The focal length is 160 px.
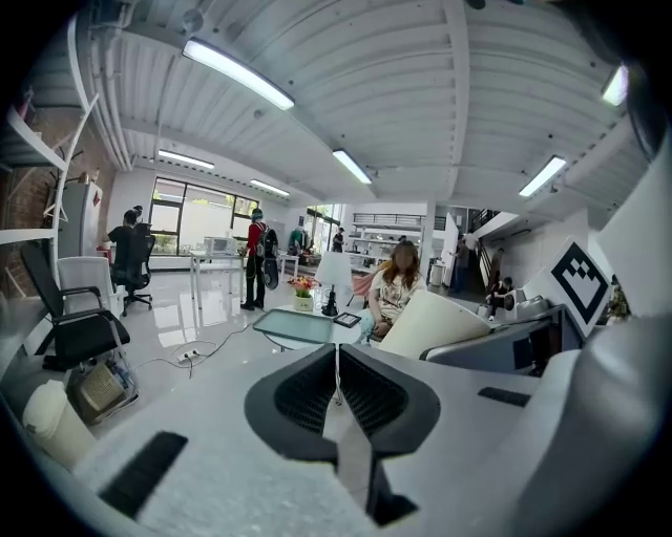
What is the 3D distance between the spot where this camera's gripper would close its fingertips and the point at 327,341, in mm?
548

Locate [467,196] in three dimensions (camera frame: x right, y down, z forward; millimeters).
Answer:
(3308, -1773, 3119)

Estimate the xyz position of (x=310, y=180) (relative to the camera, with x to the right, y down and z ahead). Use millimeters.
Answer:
(-709, -2380, 4034)

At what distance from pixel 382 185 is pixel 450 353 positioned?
4.379 meters

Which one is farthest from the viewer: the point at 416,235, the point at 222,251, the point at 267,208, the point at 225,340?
the point at 267,208

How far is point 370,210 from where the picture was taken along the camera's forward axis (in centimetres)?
578.5

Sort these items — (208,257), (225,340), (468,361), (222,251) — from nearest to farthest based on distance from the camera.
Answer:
(468,361) < (225,340) < (208,257) < (222,251)

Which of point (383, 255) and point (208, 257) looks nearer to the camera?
point (208, 257)

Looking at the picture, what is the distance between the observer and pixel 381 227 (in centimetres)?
407.0

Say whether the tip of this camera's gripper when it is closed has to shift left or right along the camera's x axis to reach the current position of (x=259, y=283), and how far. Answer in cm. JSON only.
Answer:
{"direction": "left", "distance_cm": 116.4}

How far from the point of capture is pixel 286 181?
12.603ft

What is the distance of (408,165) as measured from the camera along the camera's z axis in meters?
2.552

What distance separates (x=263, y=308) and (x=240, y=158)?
313.5 centimetres

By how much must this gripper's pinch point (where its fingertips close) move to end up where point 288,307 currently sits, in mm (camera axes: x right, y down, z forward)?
(-290, 189, 790)

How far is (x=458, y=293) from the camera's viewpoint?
14.264 feet

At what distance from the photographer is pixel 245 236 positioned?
5.107m

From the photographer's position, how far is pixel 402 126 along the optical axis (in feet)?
5.545

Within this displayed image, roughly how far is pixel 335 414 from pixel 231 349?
42.71 inches

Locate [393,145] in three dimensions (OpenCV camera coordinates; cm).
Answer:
(93.8, -200.5, 214.8)

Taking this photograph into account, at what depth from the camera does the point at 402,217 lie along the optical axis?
5.452 metres

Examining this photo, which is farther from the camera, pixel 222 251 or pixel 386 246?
pixel 386 246

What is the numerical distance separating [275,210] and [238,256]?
366.0 cm

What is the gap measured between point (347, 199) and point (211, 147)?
3759 mm

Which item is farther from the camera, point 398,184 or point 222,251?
point 398,184

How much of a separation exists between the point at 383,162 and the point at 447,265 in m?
4.437

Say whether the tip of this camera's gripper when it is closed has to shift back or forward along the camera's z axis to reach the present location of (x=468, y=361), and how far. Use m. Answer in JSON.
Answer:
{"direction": "back", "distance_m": 0.032}

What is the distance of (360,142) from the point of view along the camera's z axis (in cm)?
221.8
